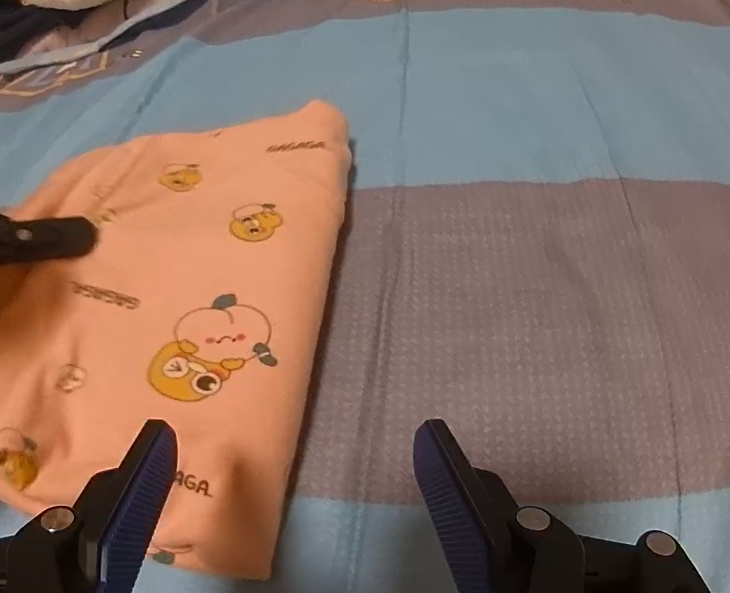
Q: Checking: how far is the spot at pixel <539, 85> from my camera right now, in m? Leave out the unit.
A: 0.292
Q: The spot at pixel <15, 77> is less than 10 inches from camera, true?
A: No.
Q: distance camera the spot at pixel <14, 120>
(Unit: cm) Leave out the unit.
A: 48.2
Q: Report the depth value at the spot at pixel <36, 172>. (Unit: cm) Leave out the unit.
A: 36.5
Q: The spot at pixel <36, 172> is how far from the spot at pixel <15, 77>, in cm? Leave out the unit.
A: 42.3
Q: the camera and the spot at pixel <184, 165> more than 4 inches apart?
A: Yes.
